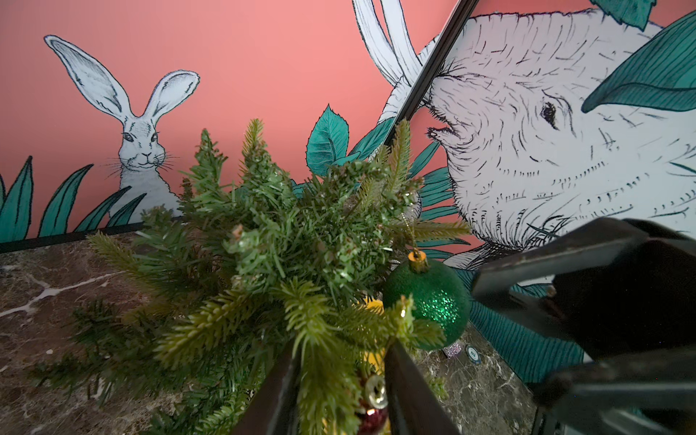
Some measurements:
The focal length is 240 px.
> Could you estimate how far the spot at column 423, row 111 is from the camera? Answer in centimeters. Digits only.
75.5
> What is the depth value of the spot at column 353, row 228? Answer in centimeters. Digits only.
15.0
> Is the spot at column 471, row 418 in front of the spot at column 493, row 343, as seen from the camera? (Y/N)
Y.
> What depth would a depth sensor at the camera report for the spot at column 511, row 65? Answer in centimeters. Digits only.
57.8
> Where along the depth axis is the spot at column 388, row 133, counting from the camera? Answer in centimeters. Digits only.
81.6
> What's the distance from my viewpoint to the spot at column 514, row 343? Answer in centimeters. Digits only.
65.4
